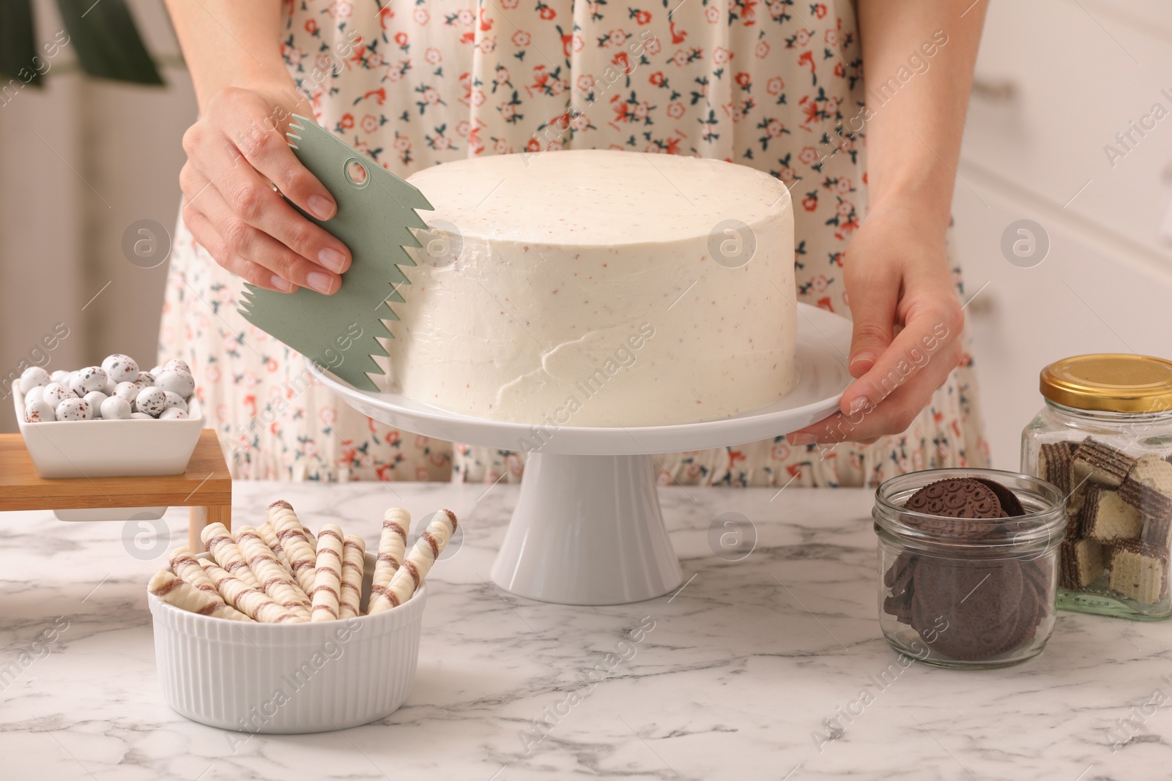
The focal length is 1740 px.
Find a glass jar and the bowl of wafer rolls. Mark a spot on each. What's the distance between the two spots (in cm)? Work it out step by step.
Glass jar: at (968, 573), depth ≈ 83.0 cm
Bowl of wafer rolls: at (293, 623), depth ≈ 76.4 cm
Gap across the image ≈ 31.1 cm
Depth gap = 83.0 - 76.4 = 6.6 cm
Total distance = sqrt(gap across the image^2 + depth gap^2) = sqrt(31.1^2 + 6.6^2) = 31.8 cm
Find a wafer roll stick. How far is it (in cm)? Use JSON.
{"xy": [388, 555], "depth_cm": 84.0}
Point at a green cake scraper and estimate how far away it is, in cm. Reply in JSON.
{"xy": [369, 267], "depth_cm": 87.9}
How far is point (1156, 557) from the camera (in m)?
0.887
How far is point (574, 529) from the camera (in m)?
0.928
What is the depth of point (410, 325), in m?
0.886
